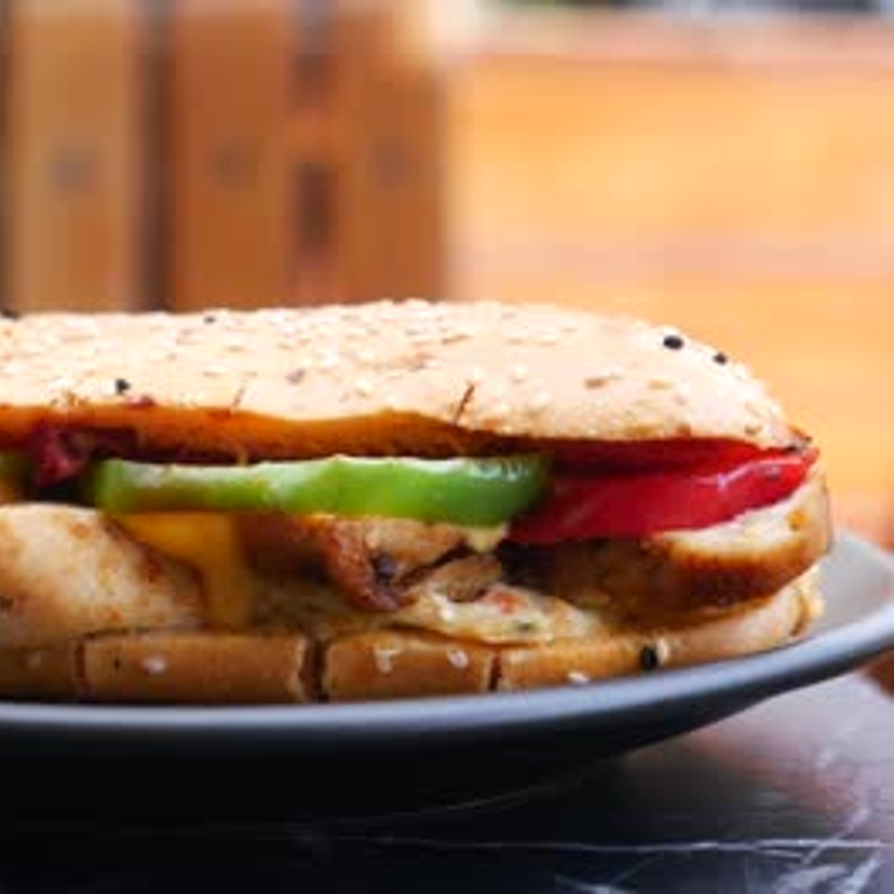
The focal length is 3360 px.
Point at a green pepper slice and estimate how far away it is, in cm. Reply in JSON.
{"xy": [330, 489], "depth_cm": 50.5}
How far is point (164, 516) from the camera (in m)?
0.517
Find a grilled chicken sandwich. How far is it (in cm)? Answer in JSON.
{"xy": [187, 506], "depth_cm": 51.5}
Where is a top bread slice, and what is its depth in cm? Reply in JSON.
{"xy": [164, 384], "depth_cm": 53.0}
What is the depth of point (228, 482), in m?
0.510
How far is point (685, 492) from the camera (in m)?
0.518
